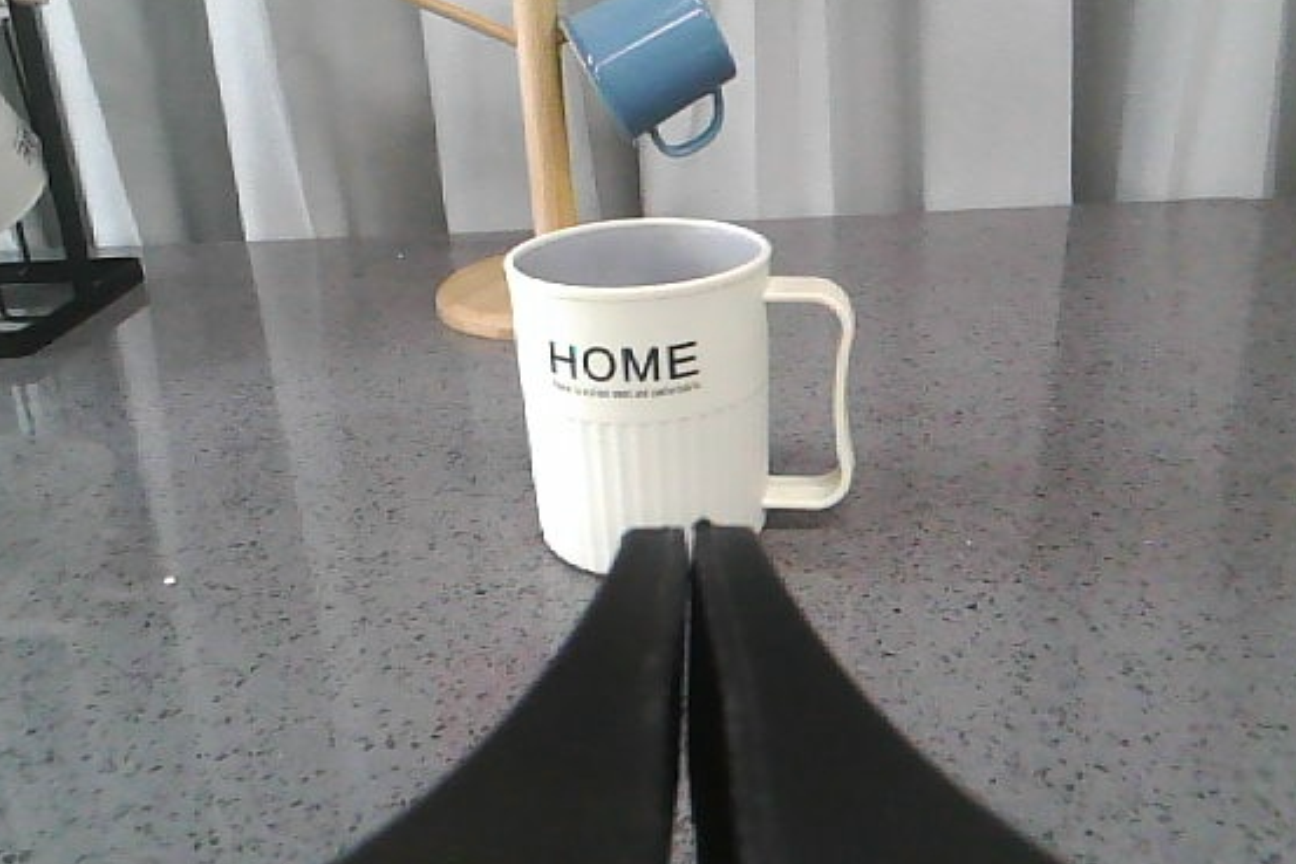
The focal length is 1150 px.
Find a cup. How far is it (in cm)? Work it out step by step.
Pixel: (648, 43)
Opposite edges: (602, 98), (723, 36)
Size in the image = sqrt((723 - 602)**2 + (98 - 36)**2) = 136 px
True size ~ 6.8 cm
Depth = focal length * true size / size in the image = 1150 * 6.8 / 136 = 57.5 cm
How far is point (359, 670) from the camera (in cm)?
32.6
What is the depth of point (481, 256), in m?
0.71
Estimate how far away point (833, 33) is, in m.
0.72
